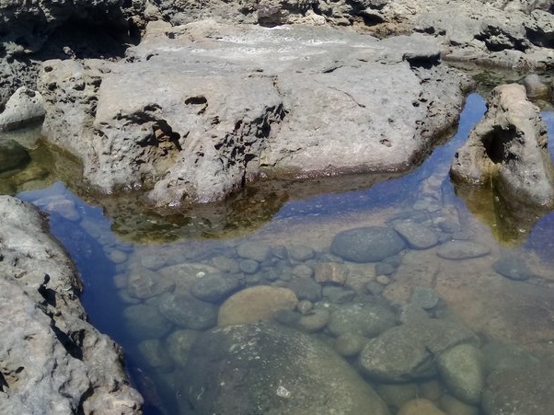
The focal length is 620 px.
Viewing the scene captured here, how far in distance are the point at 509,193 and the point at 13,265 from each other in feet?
15.6

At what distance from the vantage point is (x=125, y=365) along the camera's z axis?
4060 millimetres

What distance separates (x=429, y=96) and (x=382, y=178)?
81.3 inches

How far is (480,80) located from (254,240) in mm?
7438

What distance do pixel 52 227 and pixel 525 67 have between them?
9926 mm

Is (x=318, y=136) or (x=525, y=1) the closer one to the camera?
(x=318, y=136)

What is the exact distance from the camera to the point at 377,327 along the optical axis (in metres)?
4.55

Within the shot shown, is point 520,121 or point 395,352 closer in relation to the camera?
point 395,352

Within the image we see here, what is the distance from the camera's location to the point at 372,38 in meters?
10.3

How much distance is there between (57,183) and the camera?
748 cm

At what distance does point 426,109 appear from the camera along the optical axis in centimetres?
810

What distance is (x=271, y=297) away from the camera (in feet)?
16.3

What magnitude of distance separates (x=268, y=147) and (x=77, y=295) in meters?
3.17

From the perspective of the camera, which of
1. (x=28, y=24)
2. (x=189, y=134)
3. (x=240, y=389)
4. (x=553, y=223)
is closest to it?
(x=240, y=389)

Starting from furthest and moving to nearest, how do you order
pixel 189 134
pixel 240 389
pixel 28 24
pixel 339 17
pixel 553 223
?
pixel 339 17, pixel 28 24, pixel 189 134, pixel 553 223, pixel 240 389

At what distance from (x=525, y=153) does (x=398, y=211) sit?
1.53 metres

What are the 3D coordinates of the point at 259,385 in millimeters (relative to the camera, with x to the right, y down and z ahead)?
(-104, 1135, 3934)

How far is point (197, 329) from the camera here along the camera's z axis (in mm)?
4685

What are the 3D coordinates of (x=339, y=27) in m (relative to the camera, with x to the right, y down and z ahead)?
(1.53, -4.37, 15.03)

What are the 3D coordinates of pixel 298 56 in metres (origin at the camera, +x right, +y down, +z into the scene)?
(0.33, -2.21, 9.15)

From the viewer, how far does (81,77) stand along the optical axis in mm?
8396

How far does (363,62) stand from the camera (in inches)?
342

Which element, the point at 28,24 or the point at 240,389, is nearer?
the point at 240,389
